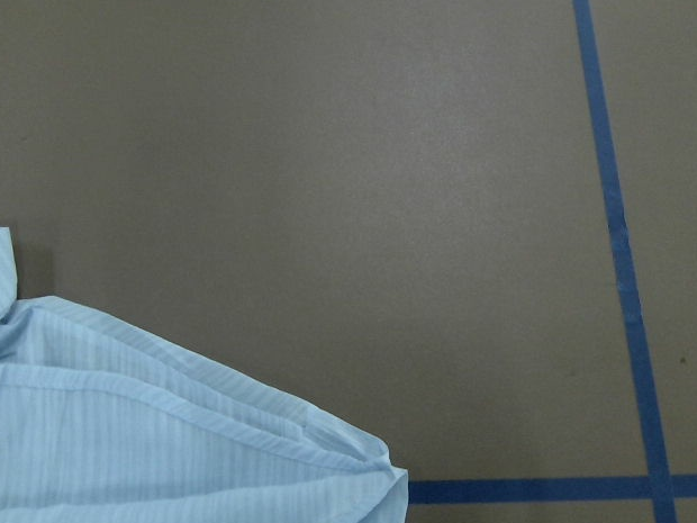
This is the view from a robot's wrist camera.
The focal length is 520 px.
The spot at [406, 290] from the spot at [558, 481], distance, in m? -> 0.112 meters
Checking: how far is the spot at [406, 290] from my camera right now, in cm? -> 26.4 centimeters
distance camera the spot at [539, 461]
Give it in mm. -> 240 millimeters
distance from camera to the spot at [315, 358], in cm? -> 25.4 centimeters
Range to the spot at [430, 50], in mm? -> 306 millimeters
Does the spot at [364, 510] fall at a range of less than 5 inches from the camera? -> no
